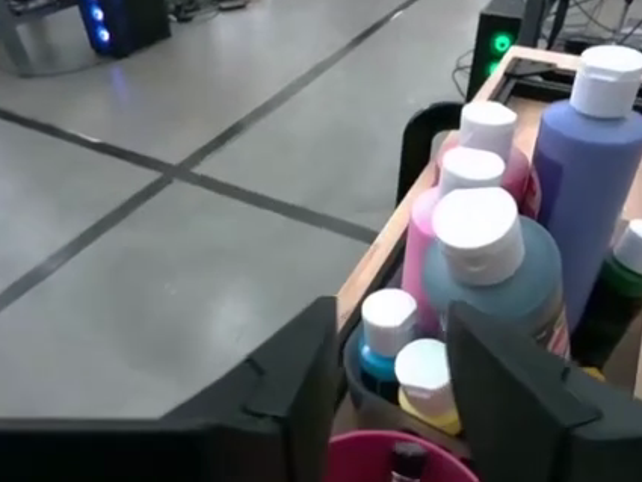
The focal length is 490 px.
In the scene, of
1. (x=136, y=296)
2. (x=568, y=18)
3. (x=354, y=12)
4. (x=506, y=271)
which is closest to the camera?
(x=506, y=271)

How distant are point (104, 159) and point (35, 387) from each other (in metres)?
1.17

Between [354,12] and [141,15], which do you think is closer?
[141,15]

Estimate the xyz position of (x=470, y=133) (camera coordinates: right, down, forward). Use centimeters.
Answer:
(7.5, -5.4, 24.2)

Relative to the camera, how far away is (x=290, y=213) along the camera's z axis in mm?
1867

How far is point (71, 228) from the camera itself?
1.84 meters

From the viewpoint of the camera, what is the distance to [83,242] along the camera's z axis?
1787 millimetres

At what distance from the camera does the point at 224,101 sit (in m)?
2.62

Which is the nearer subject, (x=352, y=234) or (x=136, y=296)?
(x=136, y=296)

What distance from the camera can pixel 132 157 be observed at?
7.269 ft

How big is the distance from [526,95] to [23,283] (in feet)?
5.35

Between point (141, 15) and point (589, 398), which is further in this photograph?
point (141, 15)

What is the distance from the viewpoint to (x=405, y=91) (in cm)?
265.2

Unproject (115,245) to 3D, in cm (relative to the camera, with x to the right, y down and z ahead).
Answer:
(-72.2, 1.7, 176.6)

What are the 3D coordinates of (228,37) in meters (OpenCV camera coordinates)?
(-0.619, -1.381, 3.354)

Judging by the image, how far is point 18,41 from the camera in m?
2.93

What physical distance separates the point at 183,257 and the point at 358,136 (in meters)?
1.03

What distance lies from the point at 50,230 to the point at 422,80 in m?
2.01

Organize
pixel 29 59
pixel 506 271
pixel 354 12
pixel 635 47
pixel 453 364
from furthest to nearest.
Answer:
pixel 354 12 → pixel 29 59 → pixel 635 47 → pixel 506 271 → pixel 453 364

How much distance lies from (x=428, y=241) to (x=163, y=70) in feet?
10.13

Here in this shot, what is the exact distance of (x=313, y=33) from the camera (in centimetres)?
336.3

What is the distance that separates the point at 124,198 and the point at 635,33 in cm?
258.7

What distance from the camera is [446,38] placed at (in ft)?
10.58
